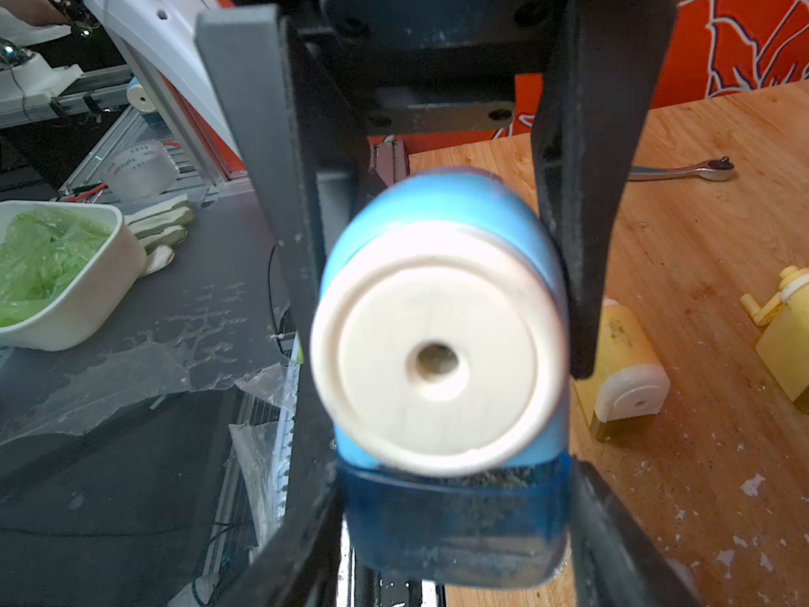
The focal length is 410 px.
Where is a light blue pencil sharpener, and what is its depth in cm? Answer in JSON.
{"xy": [440, 327], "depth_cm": 7.2}
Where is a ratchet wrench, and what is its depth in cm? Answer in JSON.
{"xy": [712, 169], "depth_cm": 51.5}
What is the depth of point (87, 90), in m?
0.89
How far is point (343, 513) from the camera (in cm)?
9.3
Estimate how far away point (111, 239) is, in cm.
45.9
